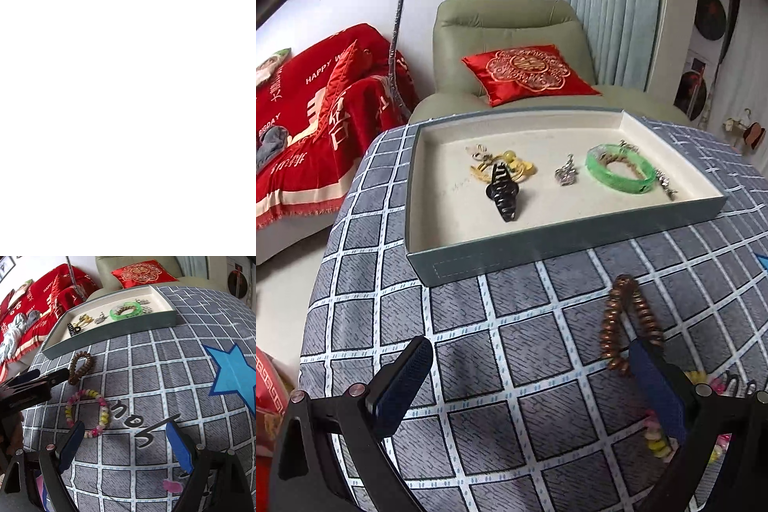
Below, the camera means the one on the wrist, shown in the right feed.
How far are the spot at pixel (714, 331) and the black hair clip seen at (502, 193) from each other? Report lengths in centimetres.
18.8
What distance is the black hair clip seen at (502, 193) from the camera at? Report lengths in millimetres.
178
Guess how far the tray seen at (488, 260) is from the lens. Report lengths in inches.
5.8
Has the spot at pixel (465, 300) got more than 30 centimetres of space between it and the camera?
No.
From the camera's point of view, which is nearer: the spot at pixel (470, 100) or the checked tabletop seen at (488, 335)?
checked tabletop seen at (488, 335)
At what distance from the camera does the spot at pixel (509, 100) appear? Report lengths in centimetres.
67.7
